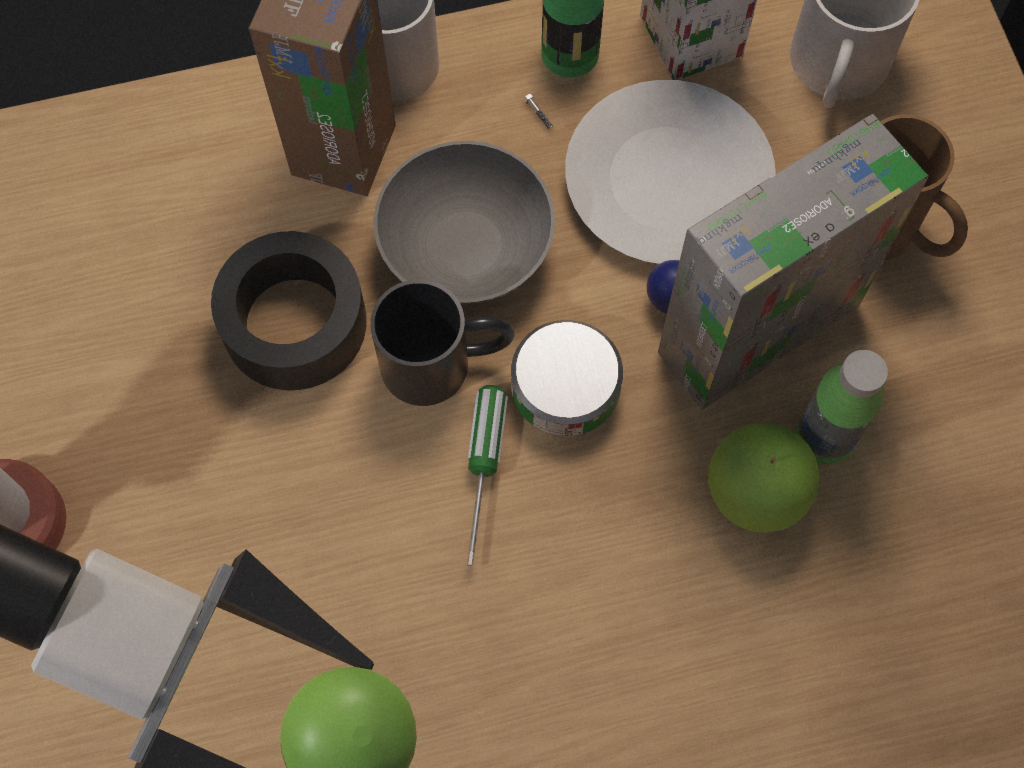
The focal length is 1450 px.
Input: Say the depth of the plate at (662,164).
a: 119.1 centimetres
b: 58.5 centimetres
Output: a
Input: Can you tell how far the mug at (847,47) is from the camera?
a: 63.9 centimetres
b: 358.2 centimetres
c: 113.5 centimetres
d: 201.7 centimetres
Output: c
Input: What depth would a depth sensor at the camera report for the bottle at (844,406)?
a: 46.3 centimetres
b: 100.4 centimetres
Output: b
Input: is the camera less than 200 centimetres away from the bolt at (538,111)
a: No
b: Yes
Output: b
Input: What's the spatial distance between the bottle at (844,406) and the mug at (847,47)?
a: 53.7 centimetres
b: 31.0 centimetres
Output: b
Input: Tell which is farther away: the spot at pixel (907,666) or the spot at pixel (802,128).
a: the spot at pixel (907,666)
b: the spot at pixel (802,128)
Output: b
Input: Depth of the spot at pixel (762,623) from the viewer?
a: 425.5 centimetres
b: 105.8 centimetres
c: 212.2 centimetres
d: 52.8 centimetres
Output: b
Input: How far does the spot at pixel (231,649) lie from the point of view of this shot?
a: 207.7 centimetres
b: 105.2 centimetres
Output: b
